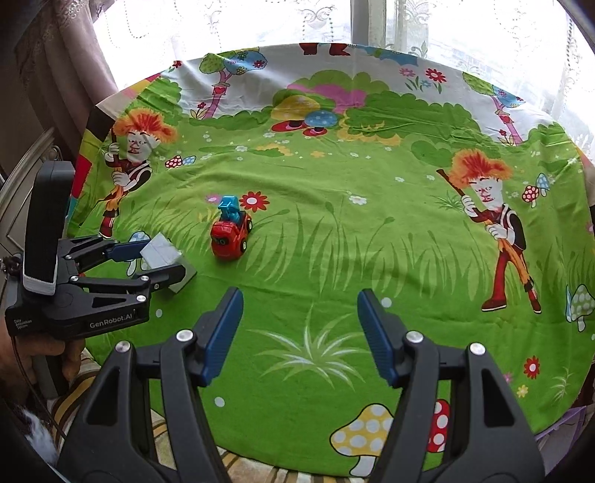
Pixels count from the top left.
> How far are the box at (164, 253) and the truck at (231, 234) from each other (centimeters)?
7 centimeters
> Depth of the truck at (231, 234) from the viewer (centimeters)?
21 centimeters
> Is the camera more than 50 centimeters away from the point at (406, 238)?
no
> Report the depth value at the box at (164, 253). Report lengths in centimeters.
19 centimeters
> Estimate, in the real 3D scene, the distance from the point at (161, 323) to the point at (303, 273). Report lengths in centimeters.
16 centimeters
> Please report the distance between the lens and the point at (269, 422). Report lengths in centimeters.
14 centimeters
